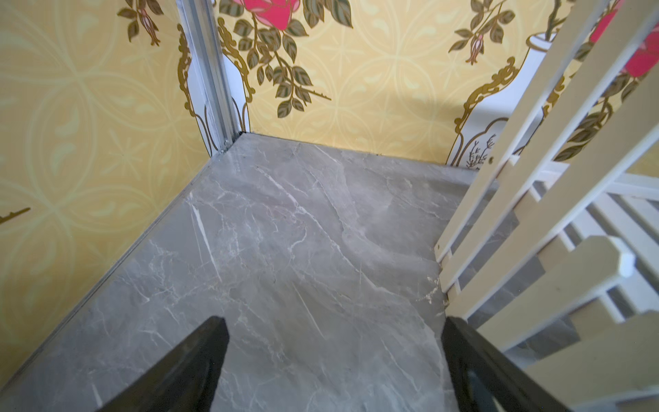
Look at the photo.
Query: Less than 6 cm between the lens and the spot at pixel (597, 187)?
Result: No
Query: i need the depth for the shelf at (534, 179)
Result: 16.1 cm
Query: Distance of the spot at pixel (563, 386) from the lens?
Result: 11.4 cm
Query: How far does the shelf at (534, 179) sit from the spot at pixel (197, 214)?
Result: 37.1 cm
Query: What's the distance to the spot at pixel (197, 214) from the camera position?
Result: 32.4 cm
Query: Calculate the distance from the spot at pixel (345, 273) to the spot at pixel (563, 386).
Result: 18.9 cm
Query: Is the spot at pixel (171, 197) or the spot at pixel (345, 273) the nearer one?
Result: The spot at pixel (345, 273)
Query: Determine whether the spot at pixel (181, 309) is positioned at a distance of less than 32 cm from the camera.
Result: Yes
